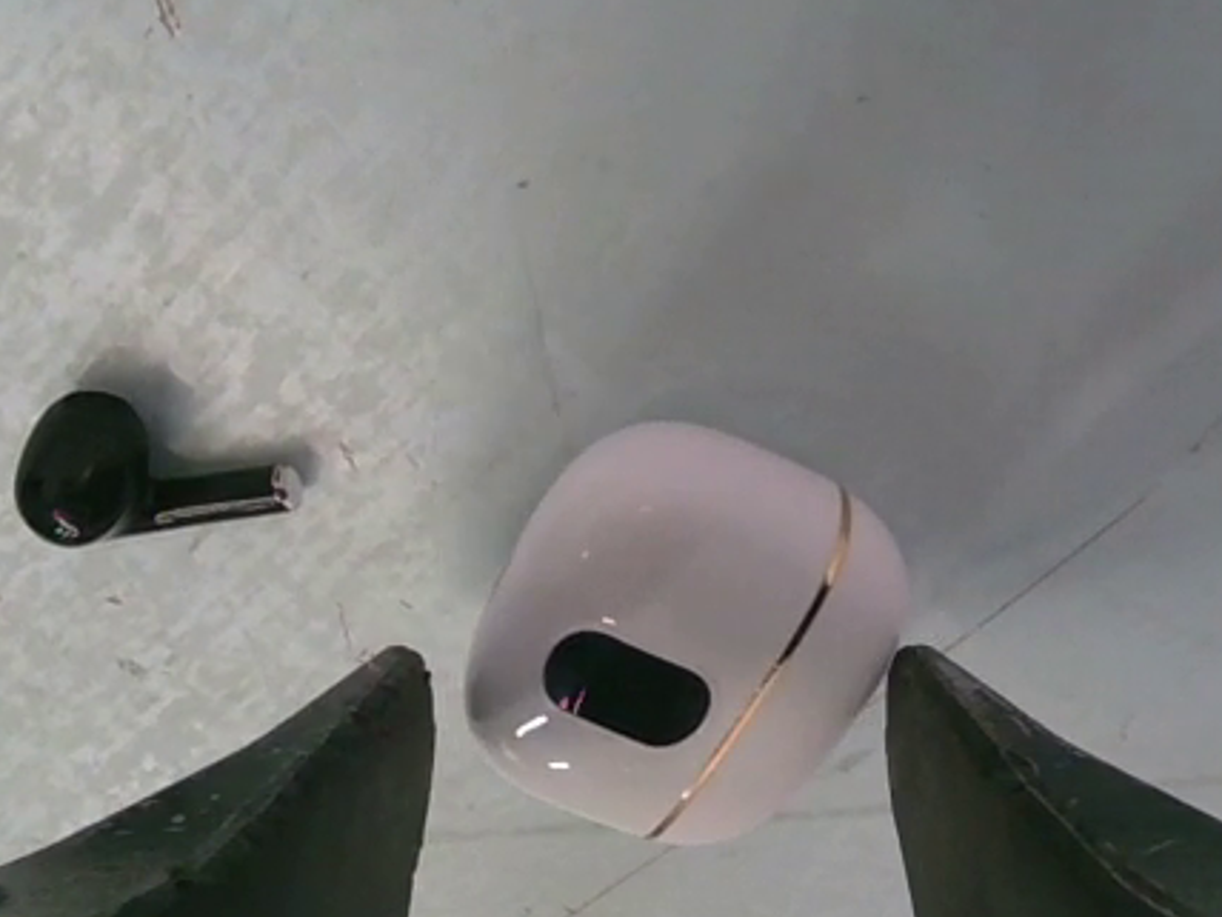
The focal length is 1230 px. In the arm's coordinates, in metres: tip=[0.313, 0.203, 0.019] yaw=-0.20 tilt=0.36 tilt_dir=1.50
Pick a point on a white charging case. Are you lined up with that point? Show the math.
White charging case: at (683, 629)
Spot straight below the gripper: (652, 669)
Offset right in the image ≈ 0.004 m
Offset up in the image ≈ 0.016 m
Image right, in the arm's axes = (cos(yaw), sin(yaw)) = (cos(-0.20), sin(-0.20)) = (0.980, -0.199)
Image up, in the arm's axes = (-sin(yaw), cos(yaw)) = (0.199, 0.980)
Move = offset right × image right + offset up × image up = 0.004 × (0.980, -0.199) + 0.016 × (0.199, 0.980) = (0.007, 0.015) m
Goal = tip + move = (0.313, 0.203) + (0.007, 0.015) = (0.320, 0.218) m
Distance to move = √(0.007² + 0.015²) = 0.017 m
Lined up (within 0.02 m)? 0.017 < 0.02, so yes
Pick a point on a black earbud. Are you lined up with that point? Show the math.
Black earbud: at (141, 478)
Spot straight below the gripper: (652, 669)
Offset right in the image ≈ -0.062 m
Offset up in the image ≈ 0.022 m
Image right, in the arm's axes = (cos(yaw), sin(yaw)) = (cos(-0.20), sin(-0.20)) = (0.980, -0.199)
Image up, in the arm's axes = (-sin(yaw), cos(yaw)) = (0.199, 0.980)
Move = offset right × image right + offset up × image up = -0.062 × (0.980, -0.199) + 0.022 × (0.199, 0.980) = (-0.056, 0.034) m
Goal = tip + move = (0.313, 0.203) + (-0.056, 0.034) = (0.257, 0.237) m
Distance to move = √((-0.056)² + 0.034²) = 0.066 m
Lined up (within 0.02 m)? 0.066 ≥ 0.02, so no
